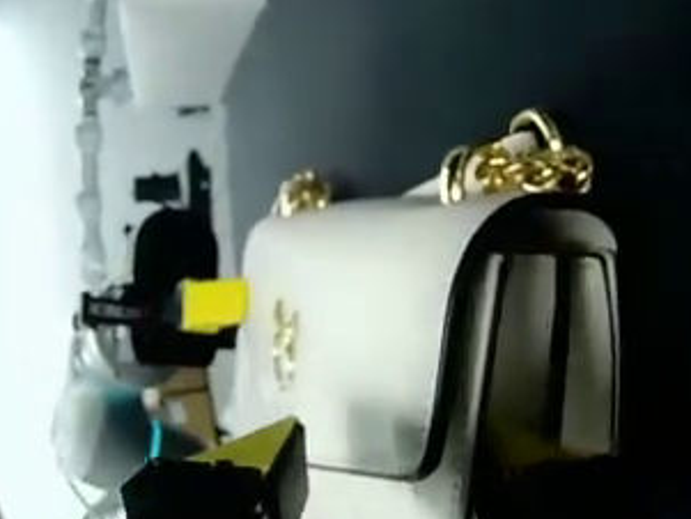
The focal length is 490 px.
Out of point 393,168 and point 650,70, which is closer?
point 650,70

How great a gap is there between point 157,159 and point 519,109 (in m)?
2.840

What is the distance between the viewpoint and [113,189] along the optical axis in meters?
2.575

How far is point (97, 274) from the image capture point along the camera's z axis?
6.055ft

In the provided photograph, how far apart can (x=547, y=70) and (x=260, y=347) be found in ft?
0.523

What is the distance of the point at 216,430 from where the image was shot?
8.332ft

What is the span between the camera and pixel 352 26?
0.235 m

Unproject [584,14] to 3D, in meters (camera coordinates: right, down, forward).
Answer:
(0.059, -0.061, 0.100)

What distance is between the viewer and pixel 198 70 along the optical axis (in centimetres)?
58.7

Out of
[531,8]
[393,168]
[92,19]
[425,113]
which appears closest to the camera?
[531,8]

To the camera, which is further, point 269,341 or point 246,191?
point 246,191

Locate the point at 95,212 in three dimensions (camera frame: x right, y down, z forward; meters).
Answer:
(-1.048, -0.185, 1.842)

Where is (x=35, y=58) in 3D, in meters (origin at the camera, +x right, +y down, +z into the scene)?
(-1.962, -1.207, 2.405)

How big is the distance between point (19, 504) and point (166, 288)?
126.21 inches

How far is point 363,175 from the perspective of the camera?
23.7cm

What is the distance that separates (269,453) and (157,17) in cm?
44.7

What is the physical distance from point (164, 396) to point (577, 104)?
2.704 metres

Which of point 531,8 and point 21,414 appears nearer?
point 531,8

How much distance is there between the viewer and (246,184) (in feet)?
1.797

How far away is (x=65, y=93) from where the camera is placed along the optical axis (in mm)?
2482

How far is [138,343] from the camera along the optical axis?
0.309 meters

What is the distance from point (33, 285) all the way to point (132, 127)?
3.595 ft

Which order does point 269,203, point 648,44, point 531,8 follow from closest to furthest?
point 648,44, point 531,8, point 269,203
